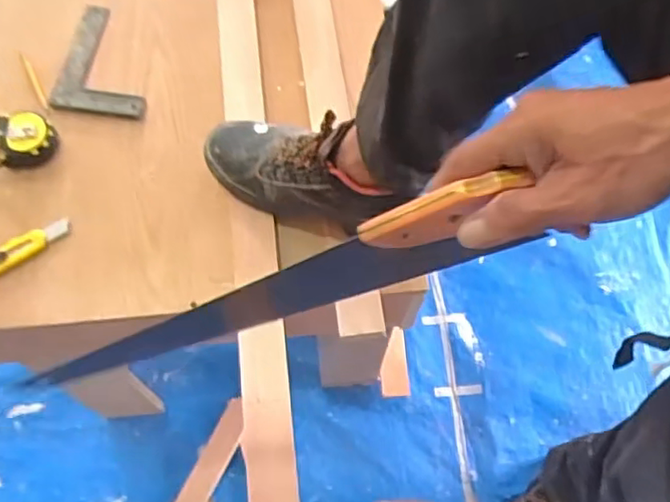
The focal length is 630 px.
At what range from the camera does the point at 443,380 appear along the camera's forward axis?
1.361 meters

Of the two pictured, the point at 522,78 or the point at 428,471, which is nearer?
the point at 522,78

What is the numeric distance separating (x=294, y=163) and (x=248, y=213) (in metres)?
0.112

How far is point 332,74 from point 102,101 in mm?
318

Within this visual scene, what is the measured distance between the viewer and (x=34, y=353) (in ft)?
2.736

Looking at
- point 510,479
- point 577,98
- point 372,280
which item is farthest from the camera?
point 510,479

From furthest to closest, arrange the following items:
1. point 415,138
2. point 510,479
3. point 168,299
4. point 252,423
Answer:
1. point 510,479
2. point 168,299
3. point 252,423
4. point 415,138

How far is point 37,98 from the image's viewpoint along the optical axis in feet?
2.794

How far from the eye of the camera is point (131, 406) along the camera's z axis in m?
1.298

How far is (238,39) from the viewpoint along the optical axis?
883mm

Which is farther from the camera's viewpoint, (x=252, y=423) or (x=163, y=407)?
(x=163, y=407)

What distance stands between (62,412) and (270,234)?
0.810 m

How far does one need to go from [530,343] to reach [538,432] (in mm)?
189

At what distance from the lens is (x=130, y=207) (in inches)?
31.47

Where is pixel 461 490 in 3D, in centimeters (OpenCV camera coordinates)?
(25.5, 48.4, 127.4)

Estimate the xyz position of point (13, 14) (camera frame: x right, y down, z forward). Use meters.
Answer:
(-0.469, -0.345, 0.935)

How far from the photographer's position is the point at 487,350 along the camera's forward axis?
1.381 meters

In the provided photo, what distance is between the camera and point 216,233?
30.71 inches

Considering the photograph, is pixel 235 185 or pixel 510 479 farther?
pixel 510 479

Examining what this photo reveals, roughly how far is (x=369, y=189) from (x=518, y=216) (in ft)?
1.100

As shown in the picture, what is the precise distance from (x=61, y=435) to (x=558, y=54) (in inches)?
48.52

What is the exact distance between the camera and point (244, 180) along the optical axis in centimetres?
76.0

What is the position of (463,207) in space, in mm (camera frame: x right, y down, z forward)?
(76, -26, 375)
